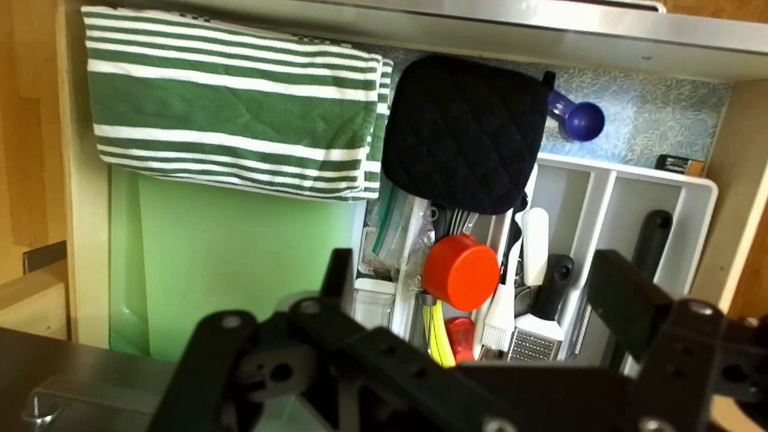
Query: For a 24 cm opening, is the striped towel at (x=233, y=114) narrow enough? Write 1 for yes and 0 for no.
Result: 1
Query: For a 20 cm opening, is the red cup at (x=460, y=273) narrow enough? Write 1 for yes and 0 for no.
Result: 1
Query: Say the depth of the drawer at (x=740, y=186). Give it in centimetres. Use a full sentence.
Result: In camera coordinates, the drawer at (x=740, y=186) has a depth of 44.4 cm.
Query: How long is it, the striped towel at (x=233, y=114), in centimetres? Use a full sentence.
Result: The length of the striped towel at (x=233, y=114) is about 32.1 cm.
